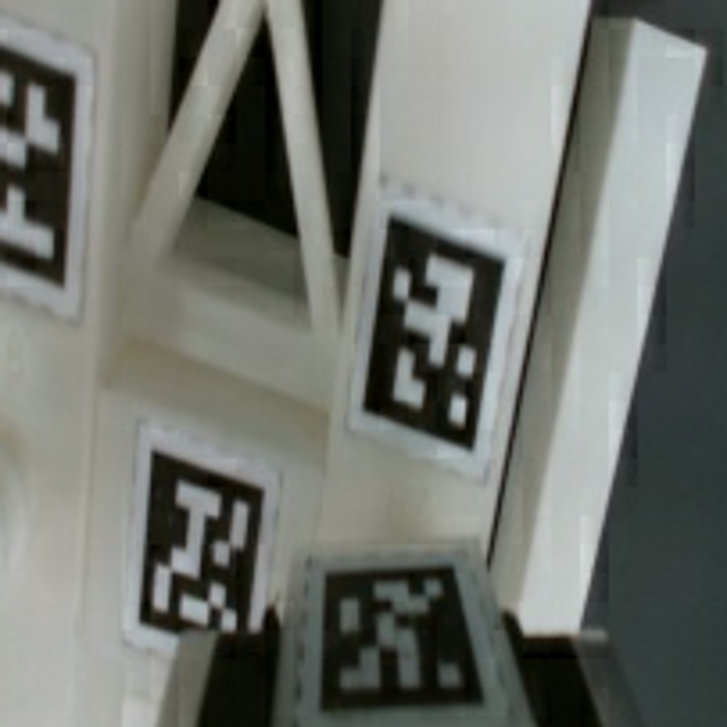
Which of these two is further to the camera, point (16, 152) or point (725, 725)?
point (725, 725)

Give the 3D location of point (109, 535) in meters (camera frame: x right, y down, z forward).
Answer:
(-0.047, 0.018, 0.104)

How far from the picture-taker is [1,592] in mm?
104

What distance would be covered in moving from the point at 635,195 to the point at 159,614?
0.451 ft

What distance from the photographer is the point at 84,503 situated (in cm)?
10.2

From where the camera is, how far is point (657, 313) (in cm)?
19.6

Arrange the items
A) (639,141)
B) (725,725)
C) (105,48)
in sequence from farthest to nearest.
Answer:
(725,725), (639,141), (105,48)

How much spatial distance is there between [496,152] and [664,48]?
0.289 feet

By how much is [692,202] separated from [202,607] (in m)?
0.172

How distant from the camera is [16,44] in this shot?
0.292ft

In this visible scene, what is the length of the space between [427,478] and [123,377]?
0.183ft

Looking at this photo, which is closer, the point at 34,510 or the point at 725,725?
the point at 34,510

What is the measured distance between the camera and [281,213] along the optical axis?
18.7 centimetres

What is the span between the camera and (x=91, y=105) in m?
0.091

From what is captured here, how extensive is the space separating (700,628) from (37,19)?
0.237 metres

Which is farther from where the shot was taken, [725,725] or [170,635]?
[725,725]

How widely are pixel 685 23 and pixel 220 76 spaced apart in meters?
0.154

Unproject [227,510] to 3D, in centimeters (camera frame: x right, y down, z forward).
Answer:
(-2.5, 1.5, 10.3)

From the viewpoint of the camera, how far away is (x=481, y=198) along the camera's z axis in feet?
0.312

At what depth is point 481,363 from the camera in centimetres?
9.9

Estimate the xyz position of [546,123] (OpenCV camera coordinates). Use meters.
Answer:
(0.030, -0.022, 0.093)

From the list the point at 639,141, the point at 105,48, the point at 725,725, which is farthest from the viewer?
the point at 725,725

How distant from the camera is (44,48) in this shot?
89 mm
